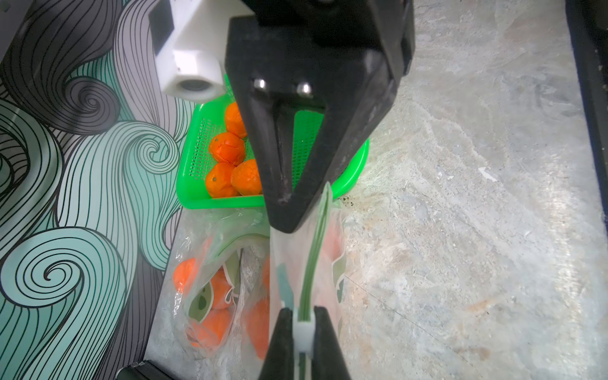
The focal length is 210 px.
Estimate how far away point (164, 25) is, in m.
0.114
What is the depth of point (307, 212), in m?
0.100
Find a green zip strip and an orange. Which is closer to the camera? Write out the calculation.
Green zip strip: pixel (326, 199), depth ~ 9.7 cm
Orange: pixel (226, 147), depth ~ 43.6 cm
Depths: 9.7 < 43.6
Closer to the camera: green zip strip
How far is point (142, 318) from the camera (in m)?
0.519
